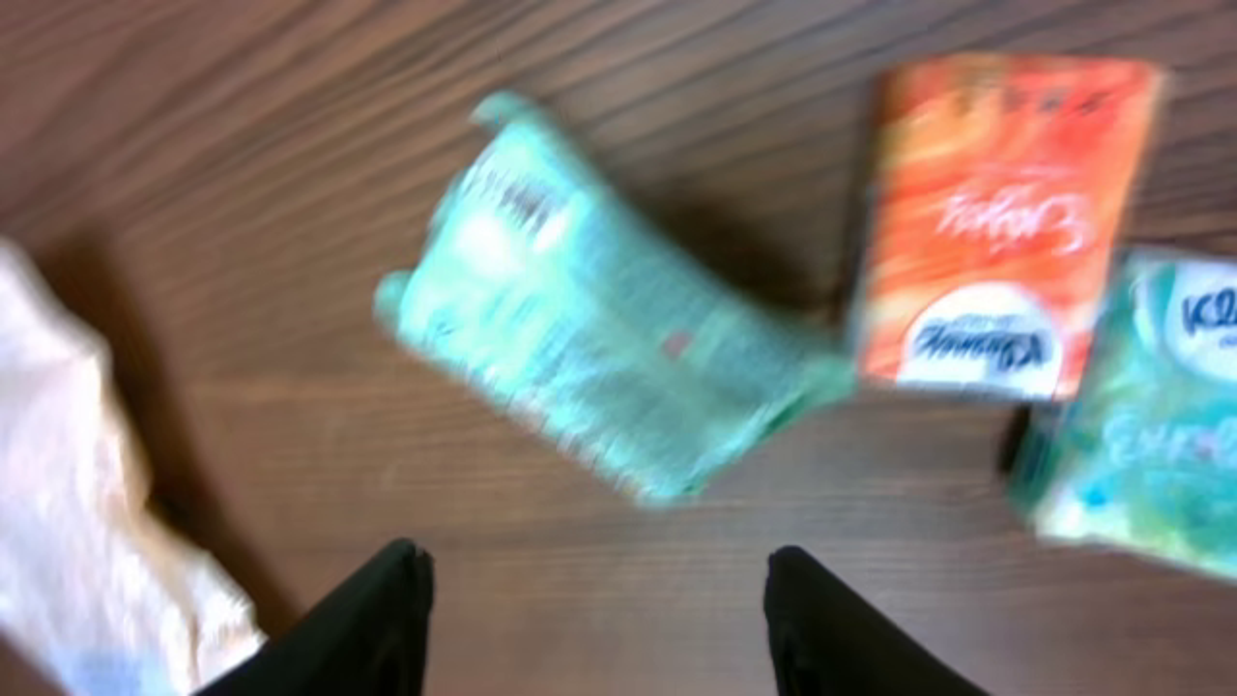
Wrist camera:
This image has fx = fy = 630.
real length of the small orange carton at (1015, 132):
7.5 cm.
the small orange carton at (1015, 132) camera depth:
13.2 cm.
